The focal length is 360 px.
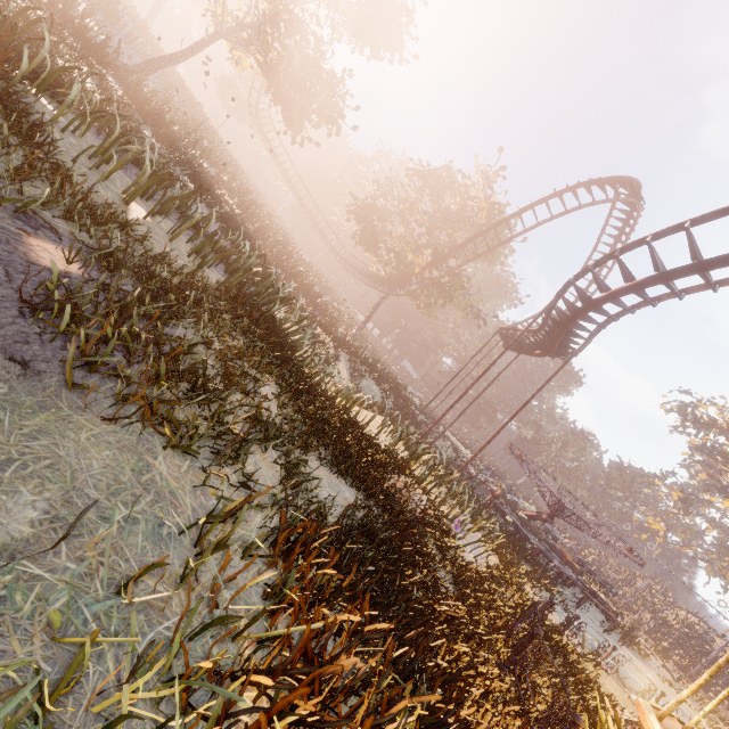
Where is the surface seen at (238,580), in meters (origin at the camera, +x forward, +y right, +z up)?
(2.40, -0.83, -1.42)

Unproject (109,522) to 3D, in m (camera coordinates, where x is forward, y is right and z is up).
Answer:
(1.94, -1.35, -0.84)

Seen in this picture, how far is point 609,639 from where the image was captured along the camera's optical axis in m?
18.3

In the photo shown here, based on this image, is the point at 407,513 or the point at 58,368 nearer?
the point at 58,368

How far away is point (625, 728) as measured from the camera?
916 cm

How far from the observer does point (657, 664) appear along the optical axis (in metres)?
22.3

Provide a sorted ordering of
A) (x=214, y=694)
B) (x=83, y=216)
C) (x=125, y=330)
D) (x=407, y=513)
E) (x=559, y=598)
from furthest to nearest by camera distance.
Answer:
(x=559, y=598) → (x=407, y=513) → (x=83, y=216) → (x=125, y=330) → (x=214, y=694)

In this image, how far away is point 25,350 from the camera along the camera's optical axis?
95.9 inches

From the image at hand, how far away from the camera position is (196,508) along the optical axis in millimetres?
2568

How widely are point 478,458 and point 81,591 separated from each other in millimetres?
44973

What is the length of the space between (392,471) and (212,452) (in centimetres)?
646

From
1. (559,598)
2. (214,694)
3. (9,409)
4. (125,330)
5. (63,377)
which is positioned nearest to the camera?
(214,694)

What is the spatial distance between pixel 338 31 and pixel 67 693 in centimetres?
2682

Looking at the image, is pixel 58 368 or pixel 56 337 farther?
pixel 56 337

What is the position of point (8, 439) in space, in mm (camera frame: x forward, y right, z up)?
(1867, -1823, -382)

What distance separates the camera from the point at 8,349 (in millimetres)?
2330

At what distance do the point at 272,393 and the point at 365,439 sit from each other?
3.88m

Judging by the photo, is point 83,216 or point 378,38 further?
point 378,38

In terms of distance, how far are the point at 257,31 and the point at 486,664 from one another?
25154 millimetres

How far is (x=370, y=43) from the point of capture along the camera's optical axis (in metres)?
20.7

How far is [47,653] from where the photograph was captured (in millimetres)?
1338

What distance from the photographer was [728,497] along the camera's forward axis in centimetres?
3941

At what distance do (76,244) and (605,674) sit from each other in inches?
707
